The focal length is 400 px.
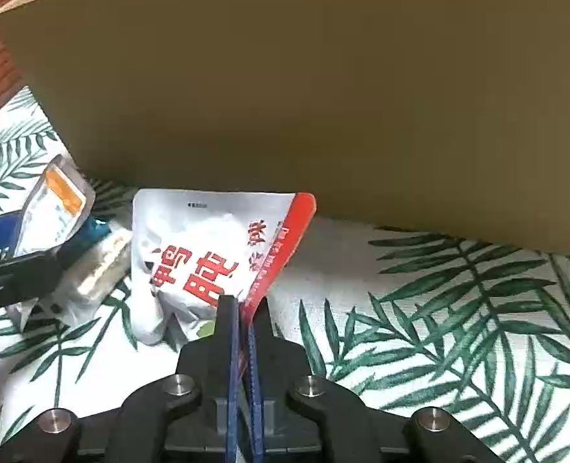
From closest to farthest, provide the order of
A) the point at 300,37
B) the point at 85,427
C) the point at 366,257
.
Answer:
the point at 85,427 < the point at 300,37 < the point at 366,257

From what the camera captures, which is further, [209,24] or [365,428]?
[209,24]

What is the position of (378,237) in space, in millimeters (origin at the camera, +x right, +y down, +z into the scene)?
(42, 3, 173)

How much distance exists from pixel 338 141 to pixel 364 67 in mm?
34

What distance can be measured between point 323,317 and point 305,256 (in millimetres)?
31

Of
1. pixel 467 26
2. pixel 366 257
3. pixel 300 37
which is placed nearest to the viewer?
pixel 467 26

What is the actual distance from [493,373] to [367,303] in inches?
2.31

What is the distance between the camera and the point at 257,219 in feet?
0.45

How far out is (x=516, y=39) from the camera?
0.09m

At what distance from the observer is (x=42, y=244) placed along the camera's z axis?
152 millimetres

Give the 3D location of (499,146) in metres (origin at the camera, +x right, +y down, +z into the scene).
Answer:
(0.073, -0.027, 0.119)

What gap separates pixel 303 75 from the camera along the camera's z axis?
123 mm

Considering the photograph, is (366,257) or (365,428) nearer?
(365,428)

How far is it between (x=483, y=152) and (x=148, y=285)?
13.4 cm

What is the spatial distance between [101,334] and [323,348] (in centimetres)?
9.8

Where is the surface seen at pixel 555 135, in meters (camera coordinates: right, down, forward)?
(0.090, -0.029, 0.105)

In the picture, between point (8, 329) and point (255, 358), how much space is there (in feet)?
0.51

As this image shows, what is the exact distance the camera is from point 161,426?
6.9 centimetres

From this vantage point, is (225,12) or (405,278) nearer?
(225,12)

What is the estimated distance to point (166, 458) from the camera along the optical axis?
6.7 centimetres

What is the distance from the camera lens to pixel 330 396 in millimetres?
81

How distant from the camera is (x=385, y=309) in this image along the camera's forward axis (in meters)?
0.15

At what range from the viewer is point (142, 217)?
157 mm
